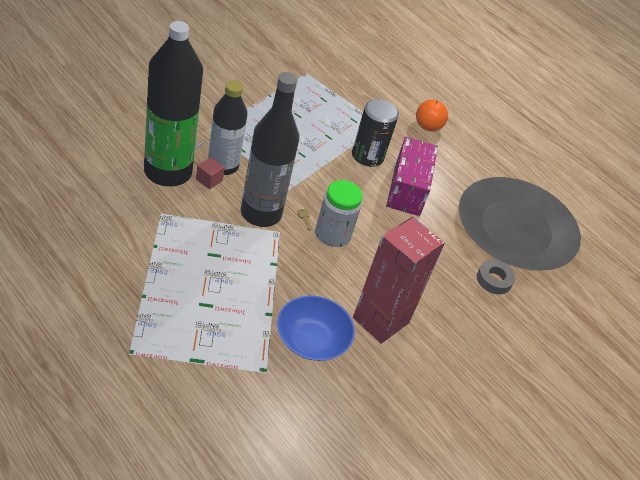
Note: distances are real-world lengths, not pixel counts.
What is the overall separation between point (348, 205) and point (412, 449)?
16.27 inches

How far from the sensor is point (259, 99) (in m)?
1.75

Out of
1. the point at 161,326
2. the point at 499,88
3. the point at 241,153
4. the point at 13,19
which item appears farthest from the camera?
the point at 499,88

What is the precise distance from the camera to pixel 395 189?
5.149 ft

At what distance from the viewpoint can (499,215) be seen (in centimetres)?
164.3

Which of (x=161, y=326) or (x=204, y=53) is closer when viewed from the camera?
(x=161, y=326)

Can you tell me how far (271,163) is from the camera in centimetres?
140.0

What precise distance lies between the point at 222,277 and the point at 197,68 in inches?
13.54

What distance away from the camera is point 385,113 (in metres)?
1.60

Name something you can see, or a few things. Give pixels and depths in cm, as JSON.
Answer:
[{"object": "box", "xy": [412, 176], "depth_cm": 156.9}, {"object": "bottle", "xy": [172, 109], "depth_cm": 140.4}]

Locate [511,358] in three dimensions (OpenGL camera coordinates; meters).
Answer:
(0.319, -0.197, -1.421)

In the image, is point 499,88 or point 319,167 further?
point 499,88

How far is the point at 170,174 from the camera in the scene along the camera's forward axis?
4.967 feet

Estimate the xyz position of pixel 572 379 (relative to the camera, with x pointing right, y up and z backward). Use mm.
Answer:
(418, -231, -1415)

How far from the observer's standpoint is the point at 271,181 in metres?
1.43

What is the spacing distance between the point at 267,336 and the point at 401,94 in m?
0.73

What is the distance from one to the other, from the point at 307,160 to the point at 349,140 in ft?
0.37

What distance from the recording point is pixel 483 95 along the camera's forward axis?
6.240 ft
